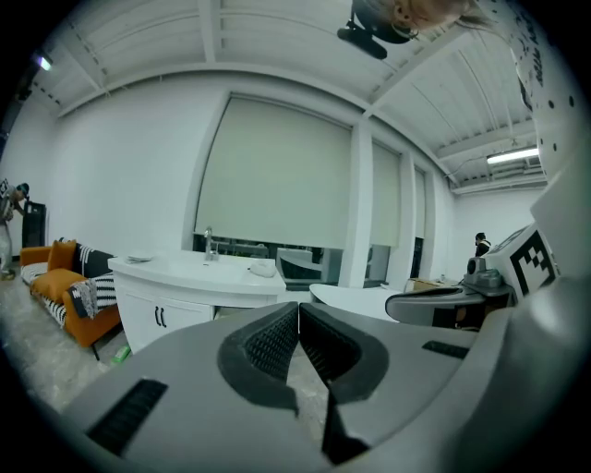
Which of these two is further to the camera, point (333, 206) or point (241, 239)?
point (333, 206)

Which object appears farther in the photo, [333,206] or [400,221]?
[400,221]

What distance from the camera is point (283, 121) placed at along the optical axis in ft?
4.125

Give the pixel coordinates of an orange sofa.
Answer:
(95, 325)

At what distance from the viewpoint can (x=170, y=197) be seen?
877 mm

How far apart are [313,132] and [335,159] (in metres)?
0.396

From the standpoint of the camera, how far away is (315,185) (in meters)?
1.375

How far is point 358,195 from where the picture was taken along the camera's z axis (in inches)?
53.79

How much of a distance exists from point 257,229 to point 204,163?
2.646 ft

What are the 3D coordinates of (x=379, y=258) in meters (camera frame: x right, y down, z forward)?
(1.243, 0.354, 1.892)

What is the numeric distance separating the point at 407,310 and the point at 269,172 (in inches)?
54.15

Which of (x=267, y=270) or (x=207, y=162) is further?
(x=207, y=162)

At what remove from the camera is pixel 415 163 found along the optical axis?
1754mm

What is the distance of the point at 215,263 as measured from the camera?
2.991ft

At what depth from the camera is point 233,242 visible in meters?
1.750

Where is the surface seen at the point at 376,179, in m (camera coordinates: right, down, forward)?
(1.041, -0.716, 1.593)

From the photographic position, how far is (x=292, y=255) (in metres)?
2.002

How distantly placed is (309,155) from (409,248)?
5.758ft
